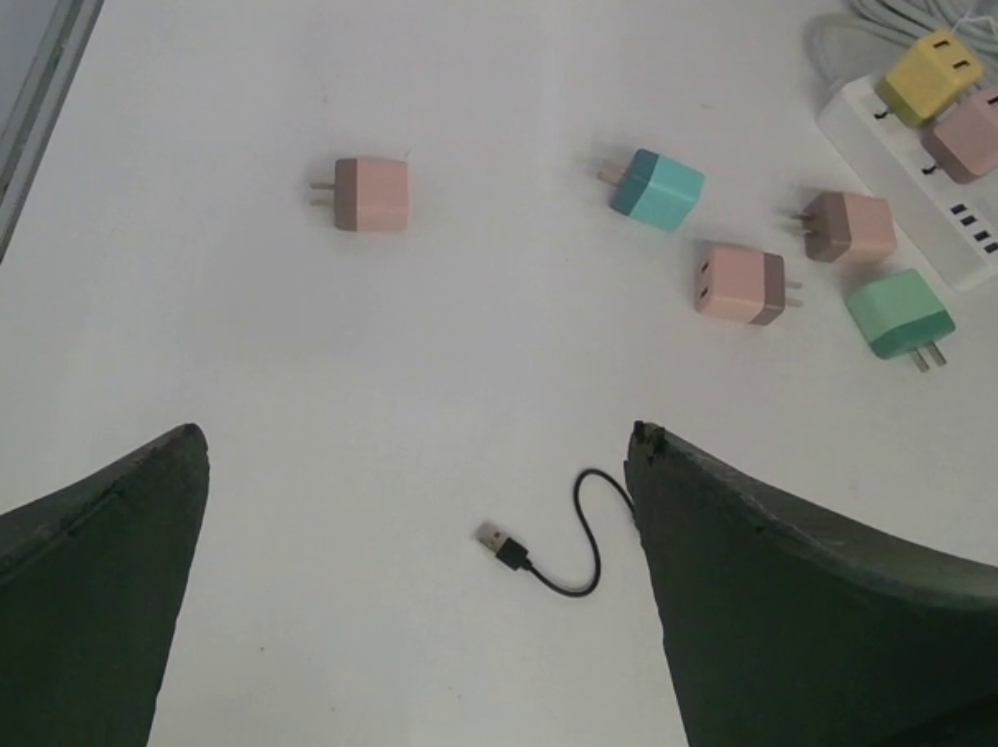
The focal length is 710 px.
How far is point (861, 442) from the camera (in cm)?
42.1
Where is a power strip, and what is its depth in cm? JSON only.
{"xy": [972, 234], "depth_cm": 44.1}
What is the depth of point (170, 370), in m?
0.418
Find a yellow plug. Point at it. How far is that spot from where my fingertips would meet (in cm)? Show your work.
Where the fingertips would meet: pixel (416, 438), depth ≈ 14.9 cm
Yellow plug: pixel (937, 70), depth ≈ 43.3 cm
Forward = object depth - fingertip depth = 43.3 - 14.9 = 28.4 cm
Right of the fingertips ≈ 31.9 cm
Down from the fingertips ≈ -19.3 cm
Distance = √(forward² + right² + down²) = √(28.4² + 31.9² + (-19.3)²) = 46.9 cm
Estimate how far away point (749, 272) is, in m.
0.429
